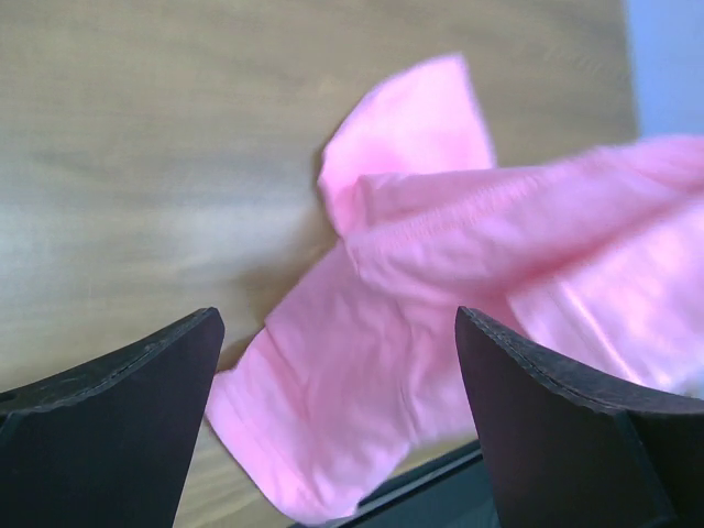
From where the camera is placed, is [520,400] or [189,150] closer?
[520,400]

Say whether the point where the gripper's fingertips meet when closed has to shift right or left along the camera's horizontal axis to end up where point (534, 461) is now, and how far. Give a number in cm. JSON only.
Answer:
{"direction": "right", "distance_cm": 4.3}

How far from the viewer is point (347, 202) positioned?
1.073ft

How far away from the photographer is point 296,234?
0.309 meters

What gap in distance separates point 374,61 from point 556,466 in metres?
0.354

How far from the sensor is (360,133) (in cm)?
34.0

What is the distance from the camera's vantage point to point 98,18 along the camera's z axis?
246 millimetres

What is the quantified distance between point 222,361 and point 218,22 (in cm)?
22.5

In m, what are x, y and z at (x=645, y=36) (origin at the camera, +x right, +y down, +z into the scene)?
(0.441, -0.355, 0.648)

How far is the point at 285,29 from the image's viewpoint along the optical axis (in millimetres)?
315

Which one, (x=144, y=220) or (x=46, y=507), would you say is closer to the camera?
(x=46, y=507)

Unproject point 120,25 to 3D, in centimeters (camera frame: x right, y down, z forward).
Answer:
(-13.9, -14.5, 25.2)

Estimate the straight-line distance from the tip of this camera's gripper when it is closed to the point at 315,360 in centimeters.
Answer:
12.6

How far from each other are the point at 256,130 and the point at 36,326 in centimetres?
17.6

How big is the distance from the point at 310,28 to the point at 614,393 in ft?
1.103

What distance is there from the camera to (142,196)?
0.829ft

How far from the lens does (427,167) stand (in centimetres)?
38.1

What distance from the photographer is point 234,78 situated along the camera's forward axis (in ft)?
0.952

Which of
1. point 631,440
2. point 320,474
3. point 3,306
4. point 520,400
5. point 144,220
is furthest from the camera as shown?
point 320,474

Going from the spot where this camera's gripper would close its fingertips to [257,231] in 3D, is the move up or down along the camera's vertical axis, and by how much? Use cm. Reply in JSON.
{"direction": "up", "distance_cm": 4.3}

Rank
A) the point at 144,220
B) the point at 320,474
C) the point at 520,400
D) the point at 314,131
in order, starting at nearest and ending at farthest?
the point at 520,400 < the point at 144,220 < the point at 320,474 < the point at 314,131

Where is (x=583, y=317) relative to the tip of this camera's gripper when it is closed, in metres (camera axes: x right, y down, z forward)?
(0.094, 0.002, 0.016)

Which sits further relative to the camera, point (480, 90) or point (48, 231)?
point (480, 90)

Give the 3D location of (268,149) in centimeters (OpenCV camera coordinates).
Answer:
(-6.0, -8.5, 30.1)

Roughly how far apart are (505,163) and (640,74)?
39.3 cm

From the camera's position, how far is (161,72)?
26.3 centimetres

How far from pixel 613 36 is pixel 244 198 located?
2.101 feet
